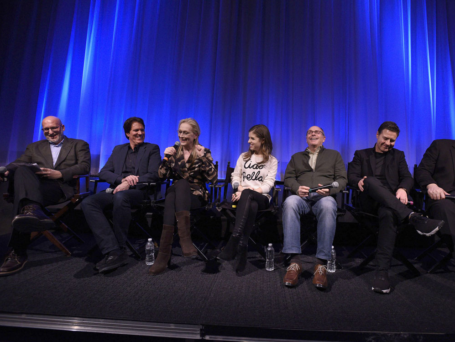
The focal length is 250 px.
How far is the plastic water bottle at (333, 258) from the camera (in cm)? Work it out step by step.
Endpoints: (332, 245), (332, 273)
Real span ≈ 27.6 cm
Apparent span = 273 - 245 = 28 px
Distance from the camera = focal length × real span / apparent span = 250 × 27.6 / 28 = 246.4 cm
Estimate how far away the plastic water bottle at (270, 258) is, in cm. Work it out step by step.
Endpoints: (269, 243), (269, 271)
Real span ≈ 27.7 cm
Apparent span = 271 - 243 = 28 px
Distance from the camera = focal length × real span / apparent span = 250 × 27.7 / 28 = 247.3 cm
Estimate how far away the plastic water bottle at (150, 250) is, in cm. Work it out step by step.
Endpoints: (150, 238), (149, 265)
Real span ≈ 29.3 cm
Apparent span = √((150 - 149)² + (265 - 238)²) = 27 px
Distance from the camera = focal length × real span / apparent span = 250 × 29.3 / 27 = 271.3 cm
